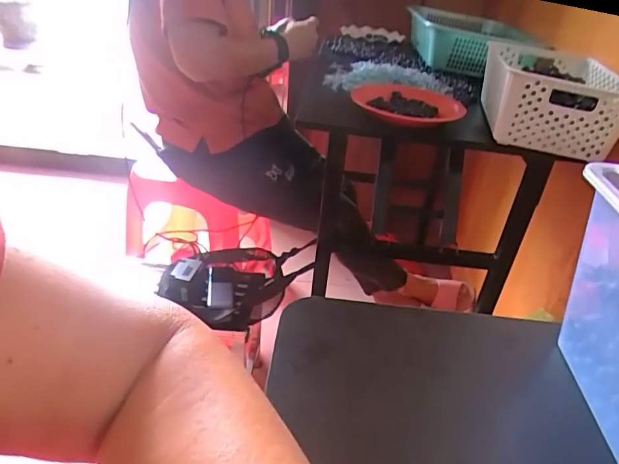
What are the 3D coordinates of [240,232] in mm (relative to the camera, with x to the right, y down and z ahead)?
(-173, 1, 1220)

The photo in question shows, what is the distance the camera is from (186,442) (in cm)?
21.9

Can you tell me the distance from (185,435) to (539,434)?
32.2 cm

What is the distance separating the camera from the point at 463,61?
1.214 meters

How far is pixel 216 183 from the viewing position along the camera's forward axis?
1.140 m

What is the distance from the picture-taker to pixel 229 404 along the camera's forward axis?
0.236 metres

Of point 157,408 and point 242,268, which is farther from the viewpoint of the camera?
point 242,268

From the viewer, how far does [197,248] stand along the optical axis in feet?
3.819

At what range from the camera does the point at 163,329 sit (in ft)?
0.871

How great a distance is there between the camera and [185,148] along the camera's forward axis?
1090 millimetres

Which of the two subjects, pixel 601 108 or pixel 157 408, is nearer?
pixel 157 408

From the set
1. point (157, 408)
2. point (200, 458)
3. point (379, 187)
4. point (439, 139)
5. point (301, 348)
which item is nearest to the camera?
point (200, 458)

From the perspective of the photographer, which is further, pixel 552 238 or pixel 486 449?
pixel 552 238

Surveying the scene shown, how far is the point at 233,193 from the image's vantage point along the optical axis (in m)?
1.154

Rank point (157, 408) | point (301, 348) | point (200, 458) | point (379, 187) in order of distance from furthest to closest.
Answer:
point (379, 187) > point (301, 348) > point (157, 408) > point (200, 458)

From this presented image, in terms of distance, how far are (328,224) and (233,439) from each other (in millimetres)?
977

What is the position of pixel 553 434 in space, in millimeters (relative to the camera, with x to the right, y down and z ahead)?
(209, 174, 398)

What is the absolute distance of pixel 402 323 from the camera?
373 mm

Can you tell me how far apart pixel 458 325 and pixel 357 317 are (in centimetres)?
8.5

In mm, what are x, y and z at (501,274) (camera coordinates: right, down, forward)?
(397, 89, 968)

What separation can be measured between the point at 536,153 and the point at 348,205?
0.466m

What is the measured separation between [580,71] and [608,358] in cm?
85.3

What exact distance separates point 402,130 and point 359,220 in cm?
36.4
